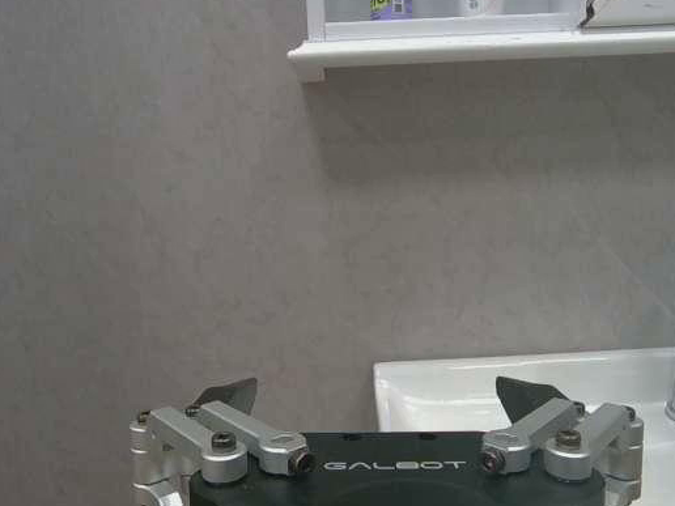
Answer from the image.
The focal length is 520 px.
- Which is further off, pixel column 328, row 42 or pixel column 442, row 301?
- pixel column 442, row 301
- From the camera, how far is pixel column 588, row 334? No need to be exact.
- 27 inches
- I'd like the distance from the camera to pixel column 276, row 217. No need to be exact.
- 26 inches
- Camera distance of pixel column 467, row 41? No need to be exact.
- 20 inches
